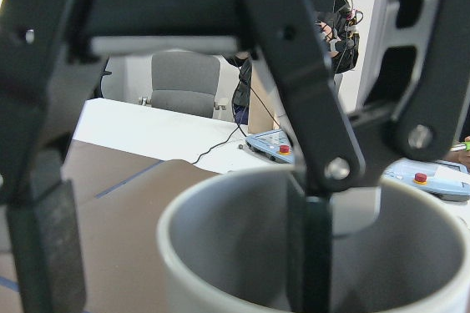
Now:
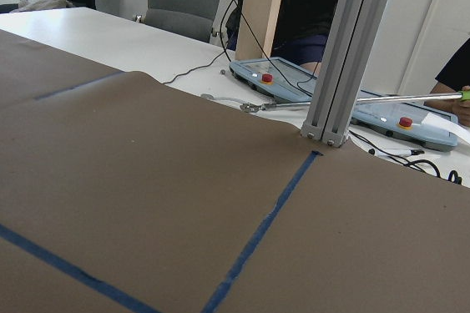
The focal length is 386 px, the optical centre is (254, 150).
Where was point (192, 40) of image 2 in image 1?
[204, 119]
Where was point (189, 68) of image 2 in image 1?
[209, 147]
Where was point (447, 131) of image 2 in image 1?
[459, 182]
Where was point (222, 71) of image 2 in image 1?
[240, 146]
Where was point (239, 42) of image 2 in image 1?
[250, 117]
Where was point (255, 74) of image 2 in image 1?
[271, 146]
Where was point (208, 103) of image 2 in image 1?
hidden
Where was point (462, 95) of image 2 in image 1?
[466, 146]
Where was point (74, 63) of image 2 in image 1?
[118, 158]
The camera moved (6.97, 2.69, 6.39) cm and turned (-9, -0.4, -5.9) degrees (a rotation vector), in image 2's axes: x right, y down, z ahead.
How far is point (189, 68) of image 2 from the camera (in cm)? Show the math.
Same point in image 1: (209, 147)
Lens distortion: small
With the camera's turn undone = (209, 147) rotated by (9, 0.4, 5.9) degrees = (215, 81)
Disparity in x = 215 - 189 = 26 px
Pixels from centre = 215 - 254 = -39 px
Depth = (focal length × move right - pixels from centre × move ahead) / disparity = (386 × 6.97 - (-39) × 6.39) / 26 = (2690.42 - (-249.21)) / 26 = 2939.63 / 26 = 113.1 cm
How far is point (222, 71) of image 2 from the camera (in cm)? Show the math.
Same point in image 1: (240, 146)
Lens distortion: small
With the camera's turn undone = (240, 146) rotated by (9, 0.4, 5.9) degrees = (246, 84)
Disparity in x = 246 - 222 = 24 px
Pixels from centre = 246 - 254 = -8 px
Depth = (focal length × move right - pixels from centre × move ahead) / disparity = (386 × 6.97 - (-8) × 6.39) / 24 = (2690.42 - (-51.12)) / 24 = 2741.54 / 24 = 114.2 cm
